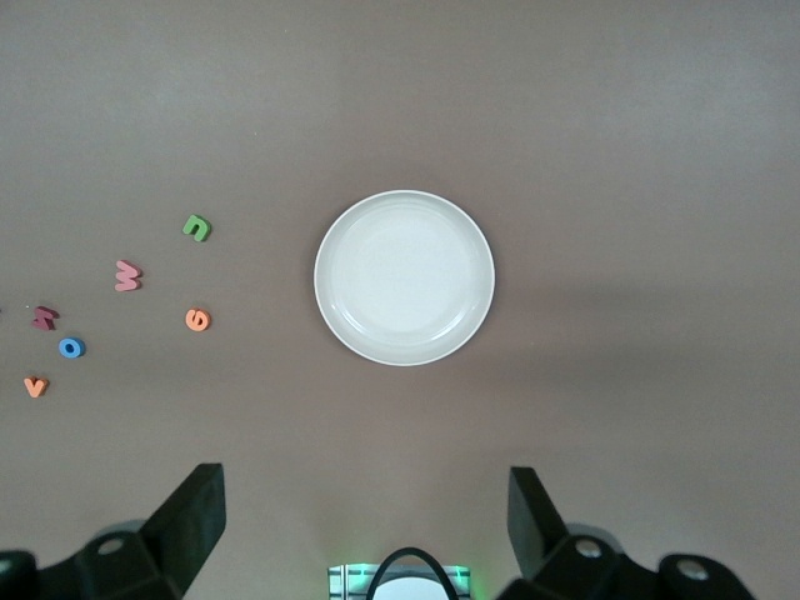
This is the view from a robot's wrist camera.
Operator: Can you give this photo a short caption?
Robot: A round white plate and a few colourful letters lie on a plain grey-brown surface in front of a black gripper.
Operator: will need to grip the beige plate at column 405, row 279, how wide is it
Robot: 0.20 m
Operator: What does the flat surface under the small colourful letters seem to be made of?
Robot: Smooth, plain grey-brown material, hard to tell exactly
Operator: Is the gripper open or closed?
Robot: Open, with its fingers wide apart
